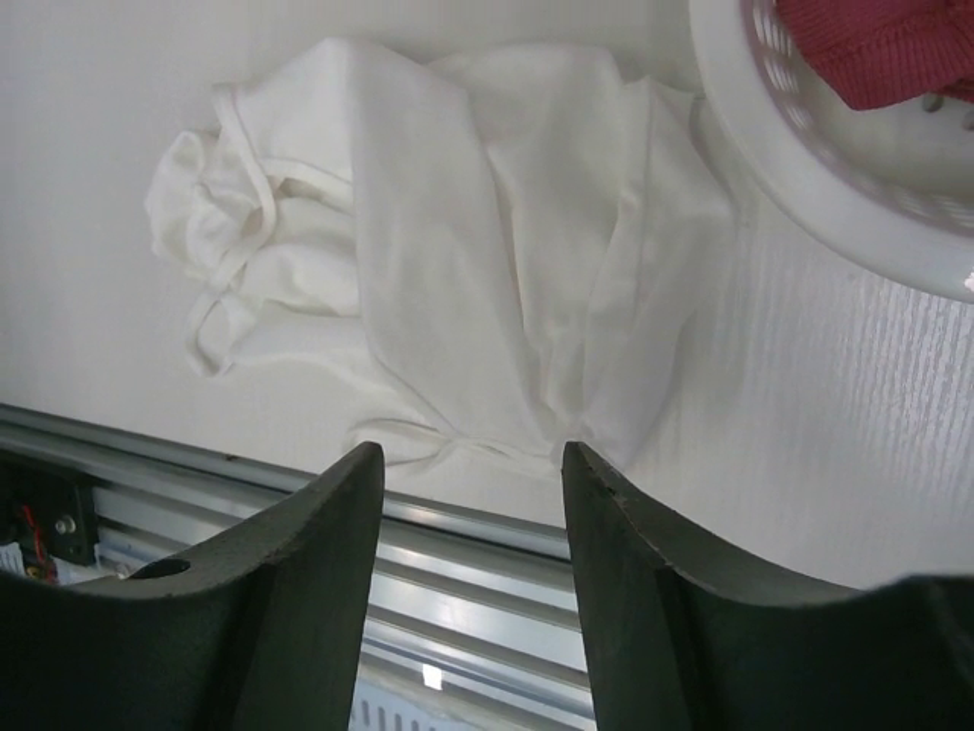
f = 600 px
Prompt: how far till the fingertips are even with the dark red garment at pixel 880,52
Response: 3 inches

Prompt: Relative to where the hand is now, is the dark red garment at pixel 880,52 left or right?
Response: right

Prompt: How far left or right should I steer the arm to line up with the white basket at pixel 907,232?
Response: right: 3 inches

